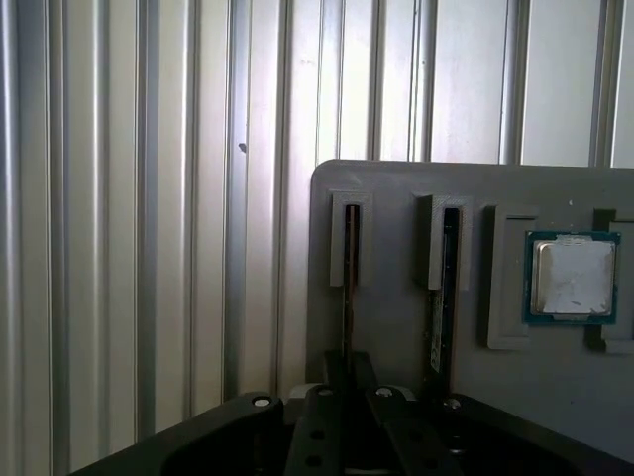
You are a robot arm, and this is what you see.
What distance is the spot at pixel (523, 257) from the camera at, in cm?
approximately 15.3 centimetres
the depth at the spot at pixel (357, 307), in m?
approximately 0.163 metres
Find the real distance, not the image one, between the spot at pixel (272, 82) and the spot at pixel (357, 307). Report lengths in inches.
approximately 4.0 inches
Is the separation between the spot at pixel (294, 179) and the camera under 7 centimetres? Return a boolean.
false
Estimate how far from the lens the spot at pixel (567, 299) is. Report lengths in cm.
approximately 15.2 centimetres
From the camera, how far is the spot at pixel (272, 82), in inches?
approximately 6.6 inches
